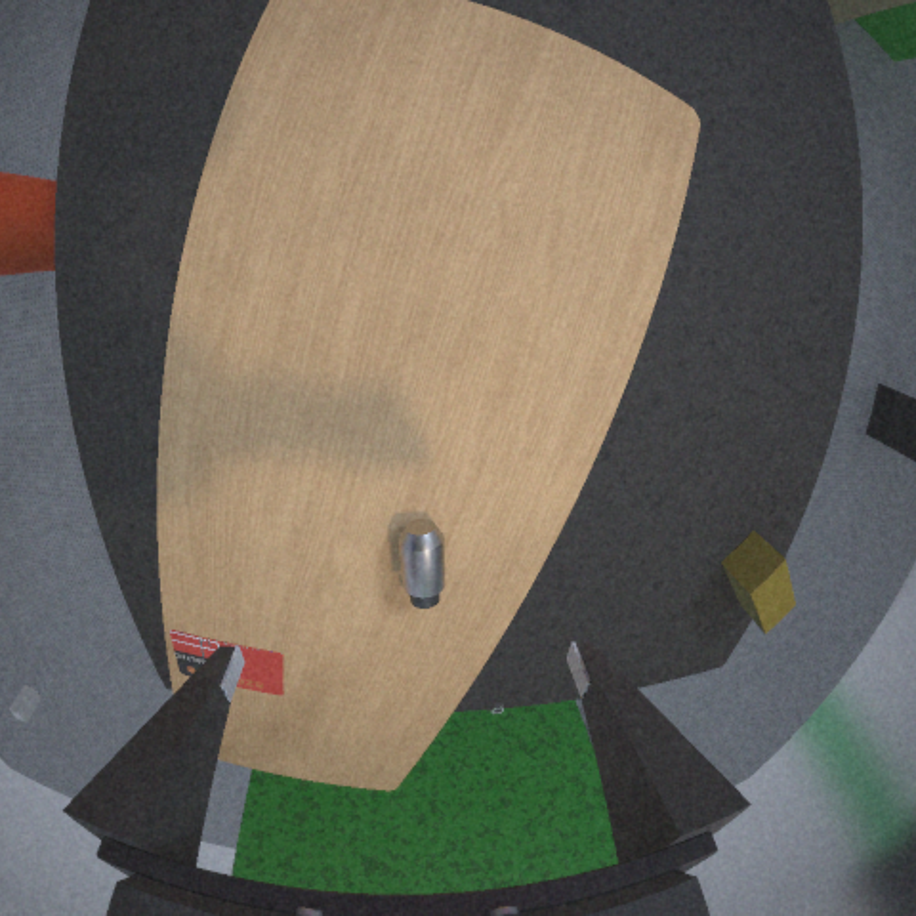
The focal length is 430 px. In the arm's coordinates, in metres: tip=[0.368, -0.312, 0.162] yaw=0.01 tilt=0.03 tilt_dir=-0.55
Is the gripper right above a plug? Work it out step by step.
Plug: pixel (422, 562)
Where the gripper would land: (397, 487)
Offset right in the picture ≈ 0.012 m
Offset up in the picture ≈ -0.030 m
Picture right, in the arm's axes = (cos(yaw), sin(yaw)) = (cos(0.01), sin(0.01)) = (1.000, 0.010)
Picture up, in the arm's axes = (-sin(yaw), cos(yaw)) = (-0.010, 1.000)
Move = offset right × picture right + offset up × picture up = 0.012 × (1.000, 0.010) + (-0.030) × (-0.010, 1.000) = (0.012, -0.030) m
New position = tip + move = (0.368, -0.312) + (0.012, -0.030) = (0.380, -0.342) m
Distance to move = √(0.012² + (-0.030)²) = 0.032 m
Lined up (within 0.02 m)? 0.032 ≥ 0.02, so no
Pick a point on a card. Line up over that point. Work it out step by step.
Card: pixel (254, 674)
Where the gripper would land: (397, 487)
Offset right in the picture ≈ -0.109 m
Offset up in the picture ≈ -0.155 m
Picture right, in the arm's axes = (cos(yaw), sin(yaw)) = (cos(0.01), sin(0.01)) = (1.000, 0.010)
Picture up, in the arm's axes = (-sin(yaw), cos(yaw)) = (-0.010, 1.000)
Move = offset right × picture right + offset up × picture up = -0.109 × (1.000, 0.010) + (-0.155) × (-0.010, 1.000) = (-0.107, -0.156) m
New position = tip + move = (0.368, -0.312) + (-0.107, -0.156) = (0.261, -0.468) m
Distance to move = √((-0.107)² + (-0.156)²) = 0.189 m
Lined up before the move (within 0.02 m)? 0.189 ≥ 0.02, so no
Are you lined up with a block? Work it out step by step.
Block: pixel (760, 581)
Where the gripper would land: (397, 487)
Offset right in the picture ≈ 0.249 m
Offset up in the picture ≈ -0.067 m
Picture right, in the arm's axes = (cos(yaw), sin(yaw)) = (cos(0.01), sin(0.01)) = (1.000, 0.010)
Picture up, in the arm's axes = (-sin(yaw), cos(yaw)) = (-0.010, 1.000)
Move = offset right × picture right + offset up × picture up = 0.249 × (1.000, 0.010) + (-0.067) × (-0.010, 1.000) = (0.250, -0.065) m
New position = tip + move = (0.368, -0.312) + (0.250, -0.065) = (0.618, -0.377) m
Distance to move = √(0.250² + (-0.065)²) = 0.258 m
Lined up (within 0.02 m)? 0.258 ≥ 0.02, so no
